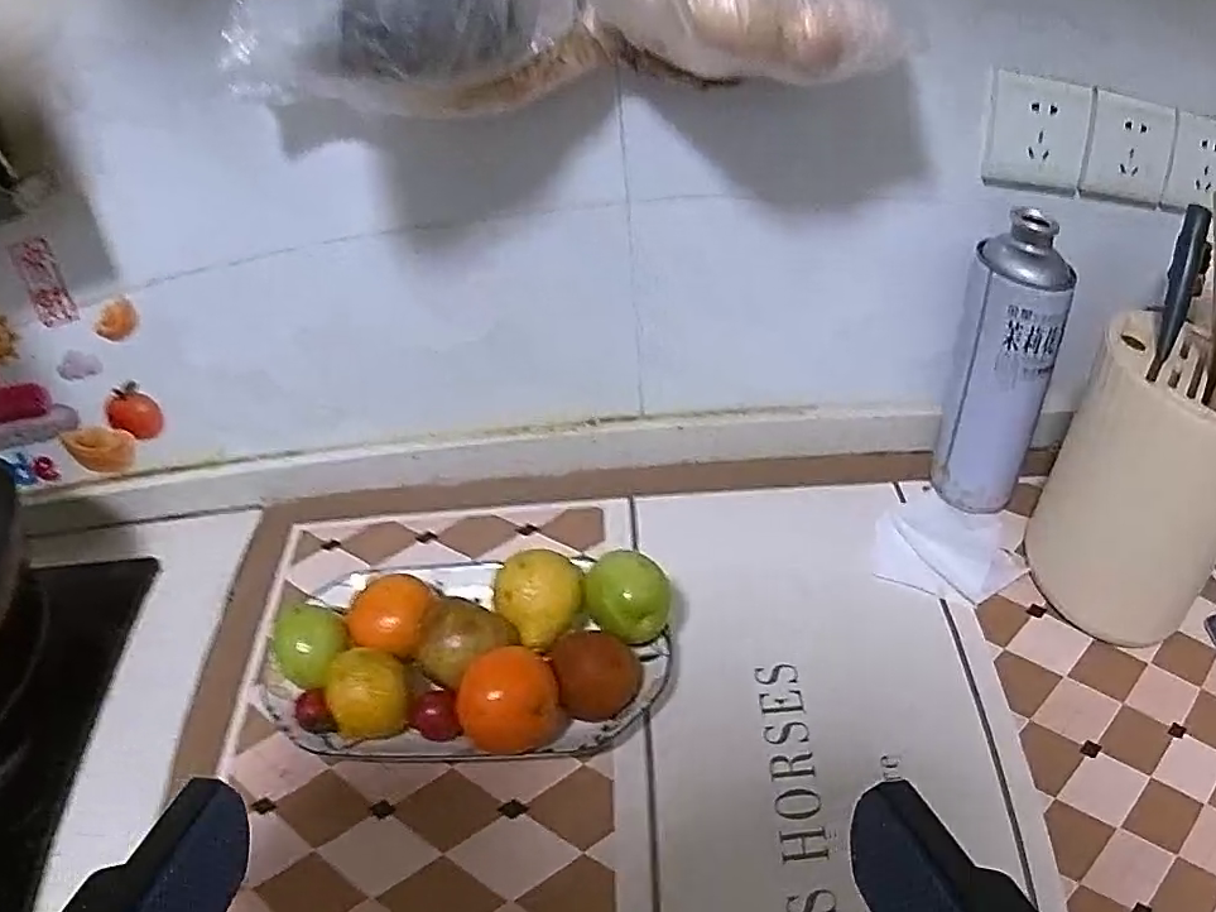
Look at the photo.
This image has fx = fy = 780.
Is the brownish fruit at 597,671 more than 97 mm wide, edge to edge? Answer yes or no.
No
